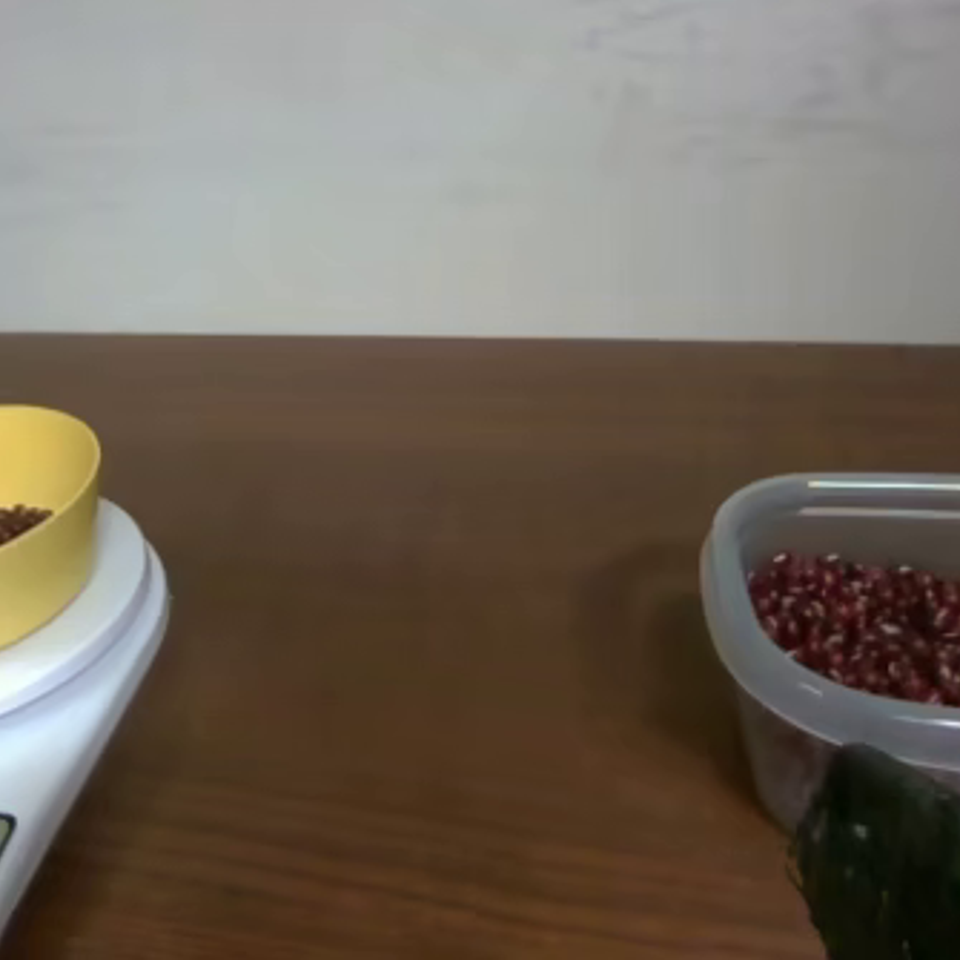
**Exercise: find the lateral displacement from the fingertips to the yellow bowl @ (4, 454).**
Left: 15.6 cm

**The white scale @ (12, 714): left or right of the hand?**
Left

**From this vantage point, how far off is the yellow bowl?**
38.5 cm

